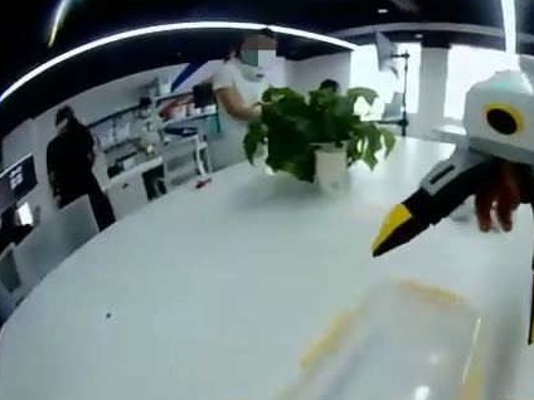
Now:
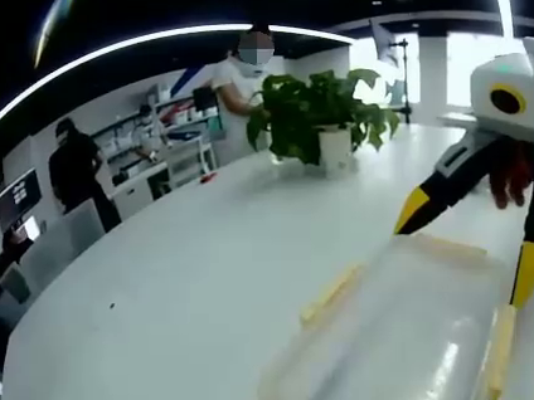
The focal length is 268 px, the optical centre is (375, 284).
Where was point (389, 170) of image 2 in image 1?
[381, 190]
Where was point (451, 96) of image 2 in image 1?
[449, 108]
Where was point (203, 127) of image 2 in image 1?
[200, 124]
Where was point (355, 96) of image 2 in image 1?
[353, 113]
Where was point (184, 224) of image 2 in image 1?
[179, 233]
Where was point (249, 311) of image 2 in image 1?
[244, 333]
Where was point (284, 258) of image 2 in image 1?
[276, 281]
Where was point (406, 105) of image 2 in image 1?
[403, 116]
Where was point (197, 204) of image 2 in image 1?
[192, 211]
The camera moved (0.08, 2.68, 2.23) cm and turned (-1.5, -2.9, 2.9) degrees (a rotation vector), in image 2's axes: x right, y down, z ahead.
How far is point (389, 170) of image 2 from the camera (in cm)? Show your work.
Same point in image 1: (381, 190)
Lens distortion: too large to triangulate
Depth by eye: about 61.9 cm
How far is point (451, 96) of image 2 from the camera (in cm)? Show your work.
Same point in image 1: (449, 108)
Lens distortion: too large to triangulate
Depth by eye: about 400.0 cm
